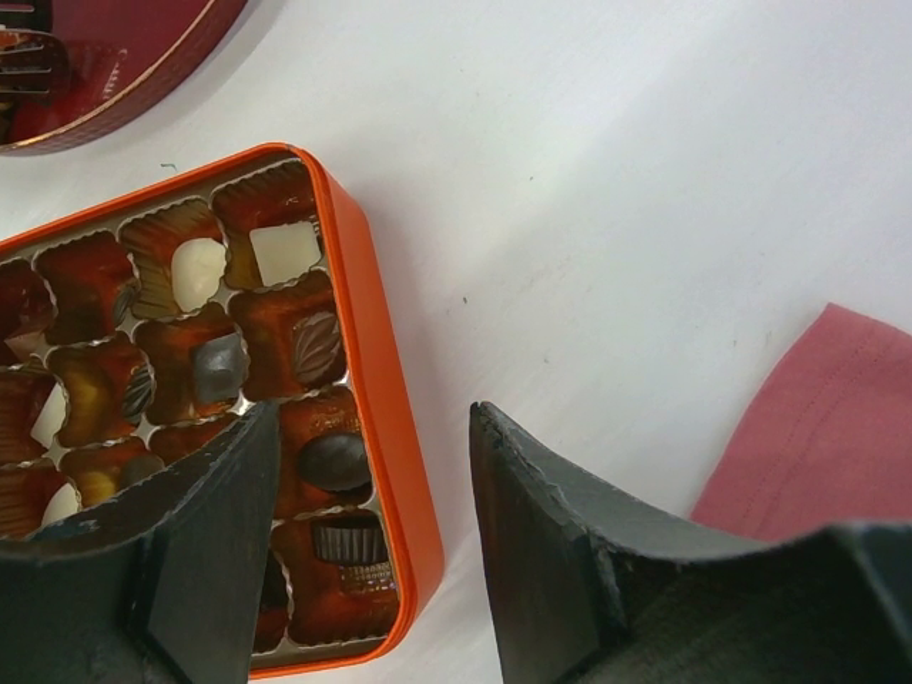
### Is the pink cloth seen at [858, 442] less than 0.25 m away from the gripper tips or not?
Yes

